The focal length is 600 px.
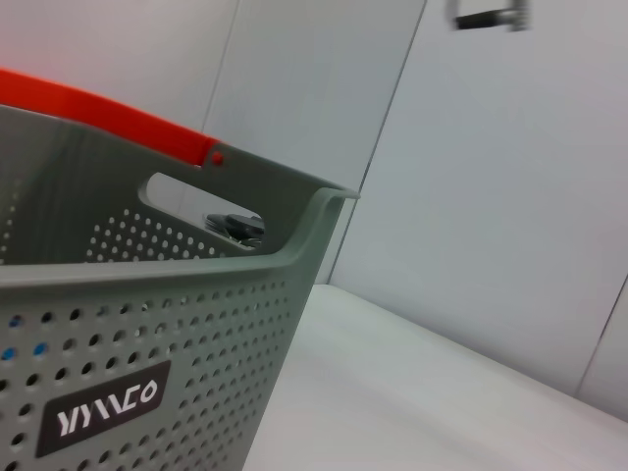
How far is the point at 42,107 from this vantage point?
425 mm

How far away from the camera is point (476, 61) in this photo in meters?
0.862

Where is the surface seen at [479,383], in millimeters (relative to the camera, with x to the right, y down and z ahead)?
(206, 173, 725)

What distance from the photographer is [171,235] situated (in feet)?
1.426

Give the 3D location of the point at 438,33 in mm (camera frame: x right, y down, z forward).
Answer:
(191, -303, 883)

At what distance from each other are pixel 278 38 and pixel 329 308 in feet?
1.204

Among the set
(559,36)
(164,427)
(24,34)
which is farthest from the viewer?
(559,36)

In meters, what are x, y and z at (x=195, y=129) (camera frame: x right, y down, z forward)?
(-0.111, -0.110, 0.592)

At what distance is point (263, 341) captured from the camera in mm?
316

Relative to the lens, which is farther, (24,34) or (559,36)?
(559,36)

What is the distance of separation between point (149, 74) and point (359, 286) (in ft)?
1.714

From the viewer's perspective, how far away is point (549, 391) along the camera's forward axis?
2.596 feet

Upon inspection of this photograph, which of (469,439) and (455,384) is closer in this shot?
(469,439)

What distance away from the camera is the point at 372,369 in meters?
0.651

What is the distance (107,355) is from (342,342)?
0.516m

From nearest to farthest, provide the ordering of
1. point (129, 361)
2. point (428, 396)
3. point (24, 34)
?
point (129, 361) < point (24, 34) < point (428, 396)

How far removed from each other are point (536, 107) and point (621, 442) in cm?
44.1

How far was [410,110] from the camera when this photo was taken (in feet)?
2.961

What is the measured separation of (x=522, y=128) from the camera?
0.838 m

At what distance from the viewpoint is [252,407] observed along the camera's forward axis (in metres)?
0.337

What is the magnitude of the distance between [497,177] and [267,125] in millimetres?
358

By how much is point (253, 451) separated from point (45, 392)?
0.253m
